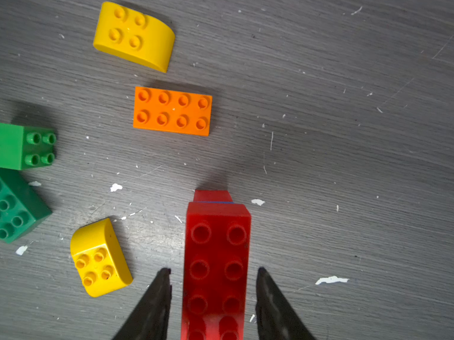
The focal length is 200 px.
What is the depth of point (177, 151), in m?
0.184
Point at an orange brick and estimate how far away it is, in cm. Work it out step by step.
Pixel: (170, 111)
Endpoints: (134, 106), (210, 115)
Size in pixels = sqrt((210 - 134)**2 + (115 - 106)**2) = 77 px
True size ~ 6.0 cm
Depth = focal length * true size / size in pixels = 200 * 6.0 / 77 = 15.6 cm
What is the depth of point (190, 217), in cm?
8.8
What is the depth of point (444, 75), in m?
0.185
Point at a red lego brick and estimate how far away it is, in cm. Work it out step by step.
Pixel: (218, 224)
Endpoints: (184, 264), (247, 267)
Size in pixels = sqrt((247 - 184)**2 + (267 - 264)**2) = 63 px
True size ~ 2.8 cm
Depth = focal length * true size / size in pixels = 200 * 2.8 / 63 = 8.9 cm
